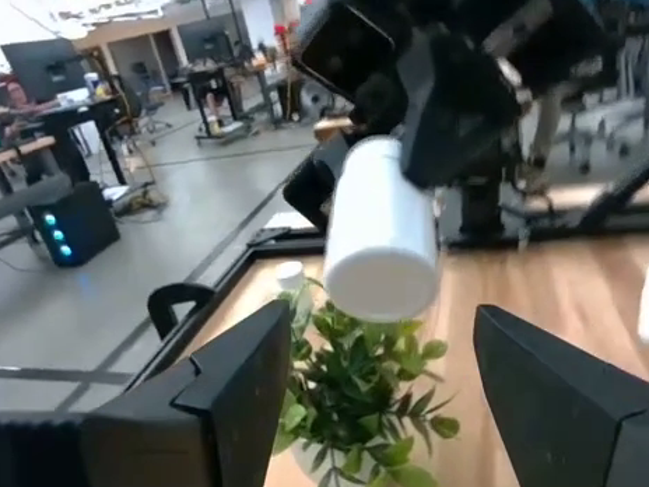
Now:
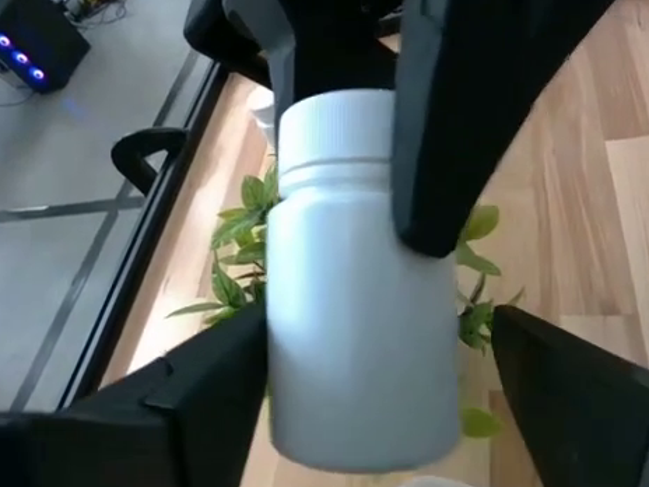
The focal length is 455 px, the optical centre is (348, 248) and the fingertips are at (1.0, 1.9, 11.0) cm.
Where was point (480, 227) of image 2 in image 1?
[433, 351]
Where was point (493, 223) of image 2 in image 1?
[442, 349]
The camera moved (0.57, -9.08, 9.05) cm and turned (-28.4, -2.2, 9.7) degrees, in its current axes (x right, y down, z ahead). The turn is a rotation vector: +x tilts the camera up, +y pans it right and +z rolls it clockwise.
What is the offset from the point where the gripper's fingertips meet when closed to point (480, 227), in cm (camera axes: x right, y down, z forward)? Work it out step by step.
Match in image 1: (433, 351)
Lens distortion: small
Without the rotation = (433, 351) rotated by (28.4, 2.2, -9.7) degrees = (450, 103)
Disparity in y = 103 - 227 = -124 px
Pixels from centre = 103 - 248 = -145 px
Depth = (focal length * move down - pixels from centre * move ahead) / disparity = (455 * (-9.08) - (-145) * 9.05) / (-124) = (-4131.4 - (-1312.25)) / (-124) = -2819.15 / (-124) = 22.7 cm
Right of the camera = (x - centre x) * depth / focal length = (480 - 348) * 22.7 / 455 = 6.6 cm
Down from the camera = (y - centre y) * depth / focal length = (227 - 248) * 22.7 / 455 = -1.0 cm
From the fingertips = (right, down, depth) - fingertips = (6.6, -1.0, 22.7) - (1.0, 1.9, 11.0) = (5.6, -2.9, 11.7) cm
Between the fingers? no
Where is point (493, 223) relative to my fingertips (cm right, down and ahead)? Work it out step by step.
Match in image 1: (442, 349)
Lens distortion: small
Without the rotation = (442, 349) rotated by (28.4, 2.2, -9.7) degrees = (460, 100)
Disparity in y = 100 - 223 = -123 px
Pixels from centre = 100 - 248 = -148 px
Depth = (focal length * move down - pixels from centre * move ahead) / disparity = (455 * (-9.08) - (-148) * 9.05) / (-123) = (-4131.4 - (-1339.4)) / (-123) = -2792 / (-123) = 22.7 cm
Right of the camera = (x - centre x) * depth / focal length = (493 - 348) * 22.7 / 455 = 7.2 cm
Down from the camera = (y - centre y) * depth / focal length = (223 - 248) * 22.7 / 455 = -1.2 cm
From the fingertips = (right, down, depth) - fingertips = (7.2, -1.2, 22.7) - (1.0, 1.9, 11.0) = (6.2, -3.1, 11.7) cm
Between the fingers? no
